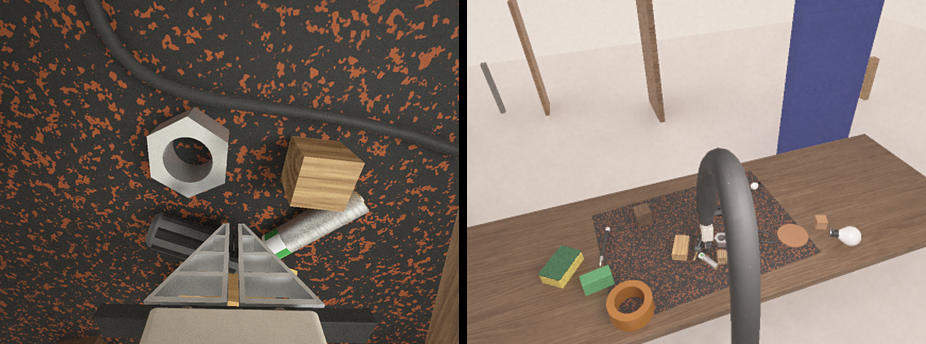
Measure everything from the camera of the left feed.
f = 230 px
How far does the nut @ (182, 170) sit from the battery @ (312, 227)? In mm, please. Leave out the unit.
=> 83
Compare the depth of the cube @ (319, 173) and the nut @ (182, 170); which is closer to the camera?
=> cube
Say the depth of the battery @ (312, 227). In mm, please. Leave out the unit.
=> 134
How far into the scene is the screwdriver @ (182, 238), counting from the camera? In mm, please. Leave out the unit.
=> 135
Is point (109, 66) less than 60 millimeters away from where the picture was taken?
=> Nope
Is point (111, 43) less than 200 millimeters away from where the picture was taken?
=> Yep
